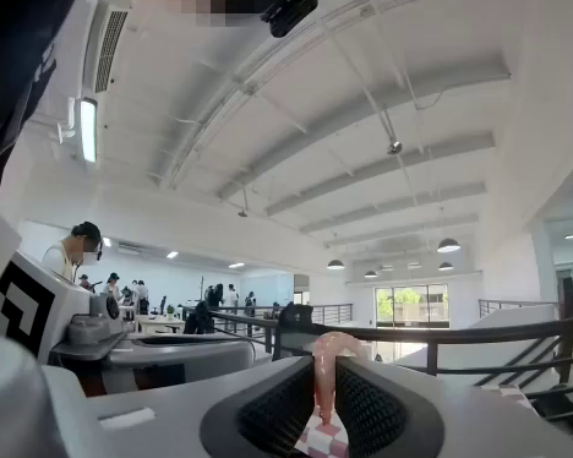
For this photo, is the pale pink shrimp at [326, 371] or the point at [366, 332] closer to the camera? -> the pale pink shrimp at [326, 371]
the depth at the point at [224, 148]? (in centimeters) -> 314 centimeters
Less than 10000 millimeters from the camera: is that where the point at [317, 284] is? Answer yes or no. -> yes
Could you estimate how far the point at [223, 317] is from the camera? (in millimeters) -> 2179 millimeters
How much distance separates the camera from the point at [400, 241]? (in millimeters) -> 5153 millimeters
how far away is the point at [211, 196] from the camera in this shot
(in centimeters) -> 421 centimeters
